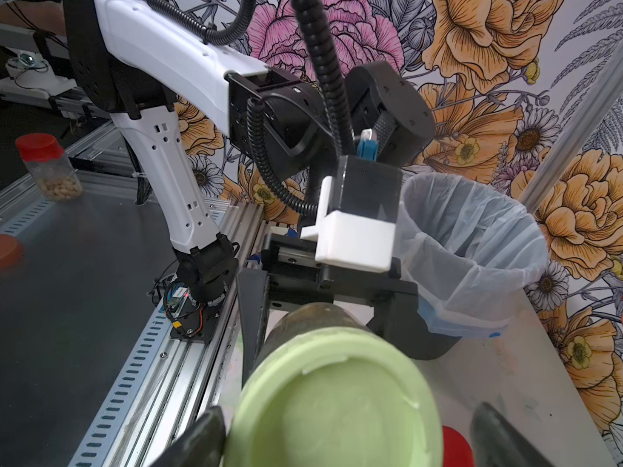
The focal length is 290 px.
Query: Side offset from my fingertips to the red lid near 458,460? I need it in millimetres. A rough figure will do.
Result: right by 132 millimeters
Query: Does the TCP fall short of the red lid near 458,460 after 360 millimeters along its heading?
Result: nope
